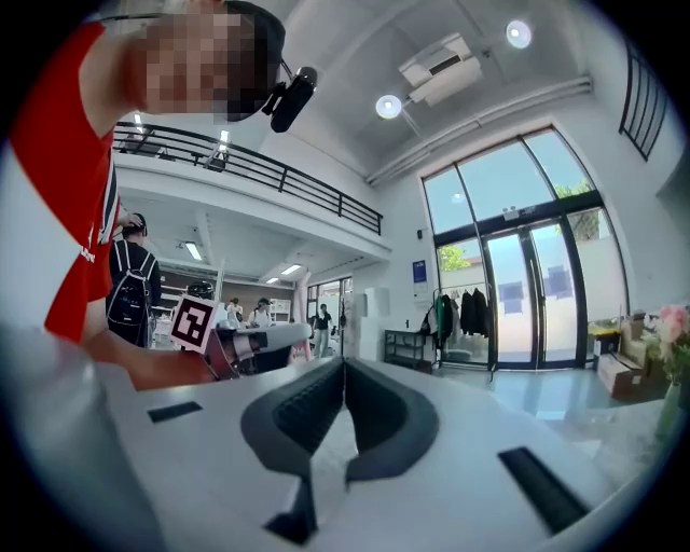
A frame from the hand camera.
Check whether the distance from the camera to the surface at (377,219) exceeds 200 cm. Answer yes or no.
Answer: Yes
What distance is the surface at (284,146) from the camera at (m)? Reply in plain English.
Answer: The surface at (284,146) is at a depth of 2.890 m.
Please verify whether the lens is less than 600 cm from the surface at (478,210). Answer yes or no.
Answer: Yes
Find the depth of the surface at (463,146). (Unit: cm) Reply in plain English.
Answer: The surface at (463,146) has a depth from the camera of 255.5 cm.
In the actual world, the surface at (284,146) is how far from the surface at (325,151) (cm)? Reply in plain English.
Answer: Measured in 3D, the distance from the surface at (284,146) to the surface at (325,151) is 106.9 cm.
